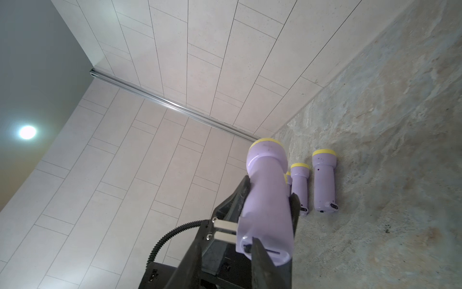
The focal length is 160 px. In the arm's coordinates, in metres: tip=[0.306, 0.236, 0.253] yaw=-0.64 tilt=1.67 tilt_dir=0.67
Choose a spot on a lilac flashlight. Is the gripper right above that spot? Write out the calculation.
Lilac flashlight: at (324, 157)
Where the gripper would land: right of the image
Offset right in the image ~ 0.072 m (measured parallel to the ground, though from here the point appears left of the landing spot)
Offset up in the image ~ 0.257 m
Image right, in the arm's axes = (cos(yaw), sin(yaw)) = (cos(-0.64), sin(-0.64)) = (0.802, -0.597)
Image up, in the arm's axes = (-sin(yaw), cos(yaw)) = (0.597, 0.802)
Move = offset right * image right + offset up * image up = 0.072 * (0.802, -0.597) + 0.257 * (0.597, 0.802) = (0.211, 0.163) m
New position = tip + move = (0.306, 0.236) + (0.211, 0.163) = (0.517, 0.399) m
Length of the move = sqrt(0.211**2 + 0.163**2) = 0.267 m
Lined up (within 0.02 m)? 0.267 >= 0.02, so no
